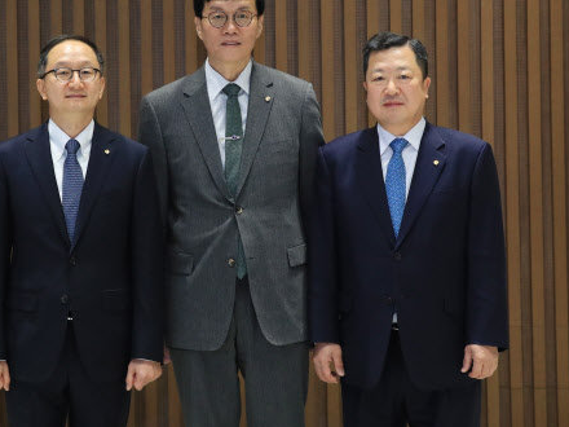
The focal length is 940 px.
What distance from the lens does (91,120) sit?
255 centimetres

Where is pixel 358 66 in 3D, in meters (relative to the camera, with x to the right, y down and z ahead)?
(0.33, -0.64, 4.14)

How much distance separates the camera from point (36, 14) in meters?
4.04

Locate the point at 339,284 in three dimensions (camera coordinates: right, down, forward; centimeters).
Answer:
(15, 19, 252)

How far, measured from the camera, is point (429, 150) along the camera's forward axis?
249 centimetres

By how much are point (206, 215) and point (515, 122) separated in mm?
2048

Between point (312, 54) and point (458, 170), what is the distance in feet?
5.91

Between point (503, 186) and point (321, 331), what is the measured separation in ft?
6.38

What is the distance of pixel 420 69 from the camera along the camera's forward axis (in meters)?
2.52

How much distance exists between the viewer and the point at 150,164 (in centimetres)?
251

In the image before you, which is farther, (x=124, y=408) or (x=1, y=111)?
(x=1, y=111)

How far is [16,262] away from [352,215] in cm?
89

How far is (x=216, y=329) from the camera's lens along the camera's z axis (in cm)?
251

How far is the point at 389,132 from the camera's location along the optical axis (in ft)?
8.30

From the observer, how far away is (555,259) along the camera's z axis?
4166 mm

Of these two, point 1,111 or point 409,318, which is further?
point 1,111

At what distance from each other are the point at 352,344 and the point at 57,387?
768 mm

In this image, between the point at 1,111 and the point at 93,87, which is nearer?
the point at 93,87

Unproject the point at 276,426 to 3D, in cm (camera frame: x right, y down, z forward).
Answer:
(-2, 57, 257)

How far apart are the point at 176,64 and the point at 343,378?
2057mm

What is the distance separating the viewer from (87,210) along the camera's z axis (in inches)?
95.2
